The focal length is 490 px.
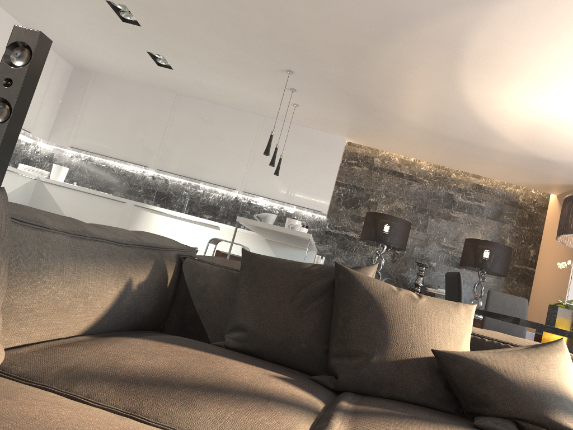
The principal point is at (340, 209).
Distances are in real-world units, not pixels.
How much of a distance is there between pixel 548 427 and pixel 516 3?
244 centimetres

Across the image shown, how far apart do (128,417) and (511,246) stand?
20.8 feet

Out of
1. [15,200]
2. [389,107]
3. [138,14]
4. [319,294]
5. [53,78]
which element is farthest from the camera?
[53,78]

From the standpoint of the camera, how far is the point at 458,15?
3.11 metres

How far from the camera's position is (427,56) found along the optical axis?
147 inches

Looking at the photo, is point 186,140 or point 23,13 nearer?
point 23,13

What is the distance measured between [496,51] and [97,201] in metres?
4.74

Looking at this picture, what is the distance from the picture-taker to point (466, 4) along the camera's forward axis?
2.97 meters

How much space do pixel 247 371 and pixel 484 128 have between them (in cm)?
420

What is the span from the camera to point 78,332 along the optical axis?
1.25 m

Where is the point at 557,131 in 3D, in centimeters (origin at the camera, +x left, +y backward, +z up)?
(-198, -449, 71)

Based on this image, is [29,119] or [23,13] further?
[29,119]

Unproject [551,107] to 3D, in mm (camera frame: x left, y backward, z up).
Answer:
(-1730, -4038, 843)

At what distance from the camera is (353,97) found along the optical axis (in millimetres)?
4945

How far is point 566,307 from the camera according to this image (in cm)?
343

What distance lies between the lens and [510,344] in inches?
62.4

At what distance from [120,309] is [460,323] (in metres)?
1.00

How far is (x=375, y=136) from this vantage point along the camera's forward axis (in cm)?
602

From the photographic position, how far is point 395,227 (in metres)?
5.99

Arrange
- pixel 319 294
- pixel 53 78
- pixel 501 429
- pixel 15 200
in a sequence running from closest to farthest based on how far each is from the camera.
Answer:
pixel 501 429
pixel 319 294
pixel 15 200
pixel 53 78

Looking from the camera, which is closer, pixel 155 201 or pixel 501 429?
pixel 501 429

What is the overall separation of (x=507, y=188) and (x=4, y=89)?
6.11 metres

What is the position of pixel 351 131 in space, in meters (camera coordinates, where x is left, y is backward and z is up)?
(-0.13, -6.09, 0.97)
